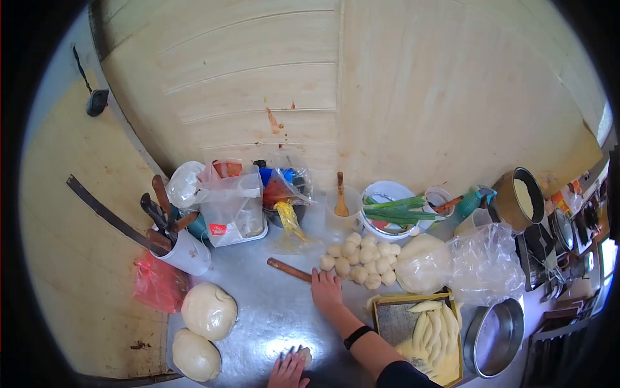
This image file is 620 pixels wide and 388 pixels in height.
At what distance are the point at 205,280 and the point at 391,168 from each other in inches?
29.05

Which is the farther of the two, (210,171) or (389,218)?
(389,218)

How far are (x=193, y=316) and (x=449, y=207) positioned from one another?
3.108ft

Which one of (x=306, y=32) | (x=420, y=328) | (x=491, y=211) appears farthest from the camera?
(x=491, y=211)

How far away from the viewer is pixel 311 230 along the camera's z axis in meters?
0.708

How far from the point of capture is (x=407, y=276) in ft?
1.672

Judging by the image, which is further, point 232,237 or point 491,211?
point 491,211

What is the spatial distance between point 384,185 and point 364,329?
0.468 meters

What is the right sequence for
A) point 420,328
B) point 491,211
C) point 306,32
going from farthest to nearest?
point 491,211, point 420,328, point 306,32

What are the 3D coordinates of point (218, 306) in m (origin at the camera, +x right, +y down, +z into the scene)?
(-0.304, 0.333, 0.469)

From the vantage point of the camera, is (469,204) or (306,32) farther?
(469,204)

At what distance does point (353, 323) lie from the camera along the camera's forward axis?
39.8 cm

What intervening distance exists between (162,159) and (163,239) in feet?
1.452

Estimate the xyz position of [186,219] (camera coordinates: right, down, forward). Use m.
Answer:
(-0.372, 0.067, 0.456)

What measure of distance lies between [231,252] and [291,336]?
1.146 ft

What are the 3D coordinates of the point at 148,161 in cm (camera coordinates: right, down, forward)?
(-55.5, -10.9, 45.3)

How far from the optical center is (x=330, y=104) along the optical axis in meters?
0.433

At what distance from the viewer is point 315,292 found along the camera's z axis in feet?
1.656

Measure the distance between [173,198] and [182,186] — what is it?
0.053m

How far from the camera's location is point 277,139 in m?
0.537

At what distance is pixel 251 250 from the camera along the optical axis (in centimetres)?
62.6

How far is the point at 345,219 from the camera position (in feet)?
1.948

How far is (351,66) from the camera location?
344mm
